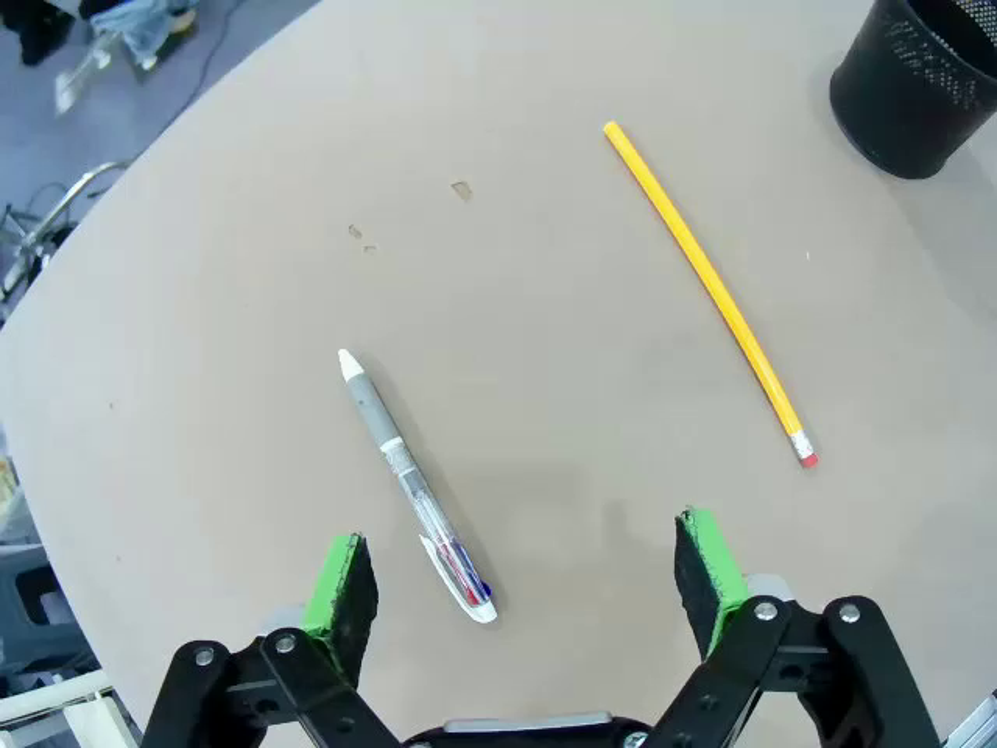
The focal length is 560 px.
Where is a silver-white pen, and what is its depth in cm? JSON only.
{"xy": [408, 476], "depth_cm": 24.9}
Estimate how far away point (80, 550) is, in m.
0.288
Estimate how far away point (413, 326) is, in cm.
26.6
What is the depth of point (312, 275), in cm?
27.8
